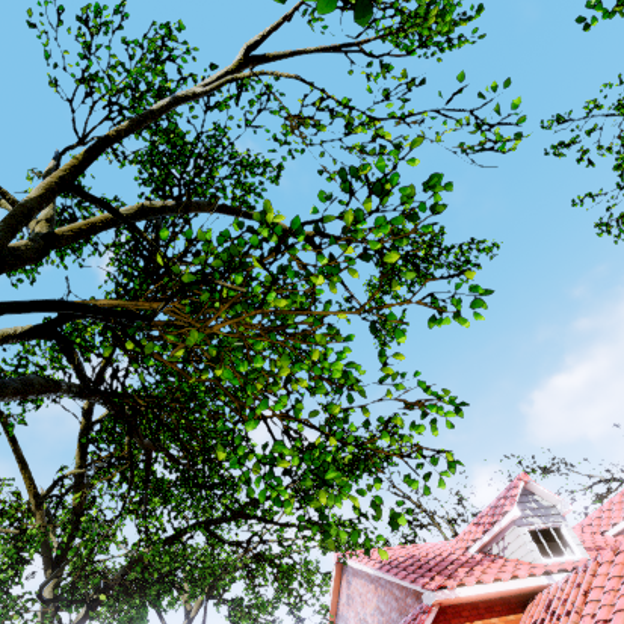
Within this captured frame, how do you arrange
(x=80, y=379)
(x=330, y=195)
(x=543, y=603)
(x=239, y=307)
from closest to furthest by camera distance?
(x=330, y=195) → (x=239, y=307) → (x=80, y=379) → (x=543, y=603)

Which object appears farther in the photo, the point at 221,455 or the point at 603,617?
the point at 603,617

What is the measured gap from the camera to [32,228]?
7854mm

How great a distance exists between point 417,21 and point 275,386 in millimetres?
6769

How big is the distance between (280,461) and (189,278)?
2.03 m

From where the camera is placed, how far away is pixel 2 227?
6.32 meters

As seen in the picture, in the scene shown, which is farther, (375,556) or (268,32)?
(375,556)

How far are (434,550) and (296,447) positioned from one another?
1444cm

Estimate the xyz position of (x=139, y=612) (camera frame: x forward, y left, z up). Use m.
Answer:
(14.01, 5.41, -9.39)

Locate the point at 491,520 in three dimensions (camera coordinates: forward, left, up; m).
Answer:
(15.98, -5.84, -6.92)

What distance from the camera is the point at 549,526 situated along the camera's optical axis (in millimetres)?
15208

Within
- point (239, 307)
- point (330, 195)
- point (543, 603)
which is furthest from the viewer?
point (543, 603)

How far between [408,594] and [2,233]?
13526 mm

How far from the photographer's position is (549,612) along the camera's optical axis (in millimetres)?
11305

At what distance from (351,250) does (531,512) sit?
47.3 ft

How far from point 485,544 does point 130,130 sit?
16013 mm

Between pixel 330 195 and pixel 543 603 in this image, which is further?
pixel 543 603

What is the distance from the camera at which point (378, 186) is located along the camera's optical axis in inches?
178

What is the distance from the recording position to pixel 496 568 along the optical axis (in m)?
13.9

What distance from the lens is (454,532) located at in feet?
98.1

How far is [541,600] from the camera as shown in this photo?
12279 millimetres

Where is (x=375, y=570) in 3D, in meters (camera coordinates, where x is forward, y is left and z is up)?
(14.73, -1.92, -8.11)

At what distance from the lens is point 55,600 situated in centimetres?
1051
